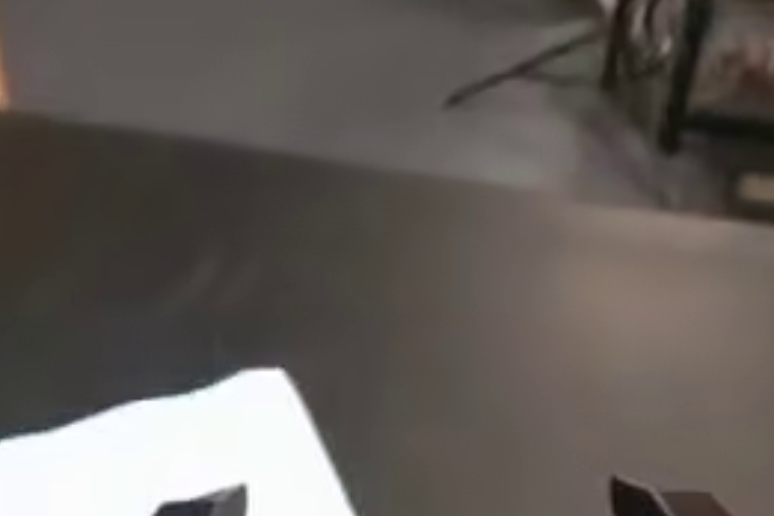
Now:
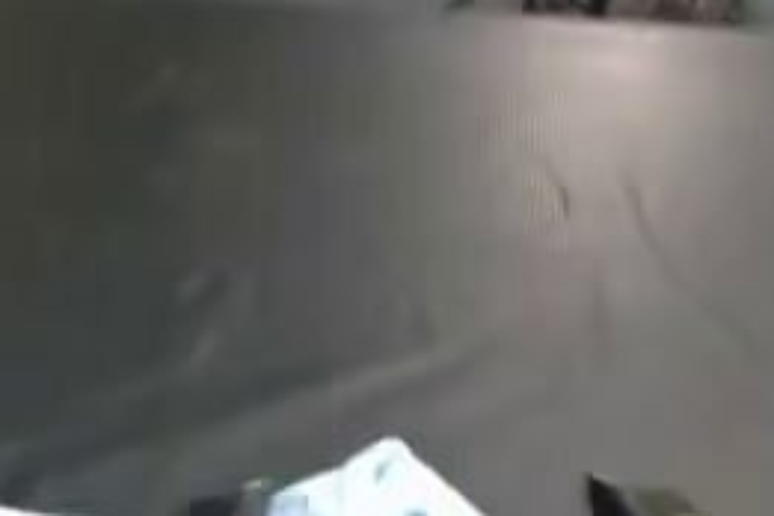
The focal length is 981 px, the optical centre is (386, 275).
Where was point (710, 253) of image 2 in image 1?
out of view
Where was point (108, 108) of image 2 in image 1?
[121, 327]
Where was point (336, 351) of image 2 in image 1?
out of view
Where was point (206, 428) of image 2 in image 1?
out of view
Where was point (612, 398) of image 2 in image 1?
out of view
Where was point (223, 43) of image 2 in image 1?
[275, 228]
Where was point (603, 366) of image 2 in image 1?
out of view
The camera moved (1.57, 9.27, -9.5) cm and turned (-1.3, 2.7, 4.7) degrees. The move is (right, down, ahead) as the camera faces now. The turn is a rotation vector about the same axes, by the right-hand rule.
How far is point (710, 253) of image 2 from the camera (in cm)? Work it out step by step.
Match in image 1: out of view, so can't triangulate
Estimated depth ≈ 35.0 cm
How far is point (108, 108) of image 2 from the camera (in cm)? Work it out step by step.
Match in image 1: (121, 327)
Lens distortion: small
Corrected for the turn = (121, 327) rotated by (1.3, -2.7, -4.7) degrees = (75, 329)
Disparity in y = 329 - 108 = 221 px
Pixels from centre = 329 - 275 = 54 px
Depth = (focal length * move down - pixels from centre * move ahead) / disparity = (981 * 9.27 - 54 * (-9.5)) / 221 = (9093.87 - (-513)) / 221 = 9606.87 / 221 = 43.5 cm
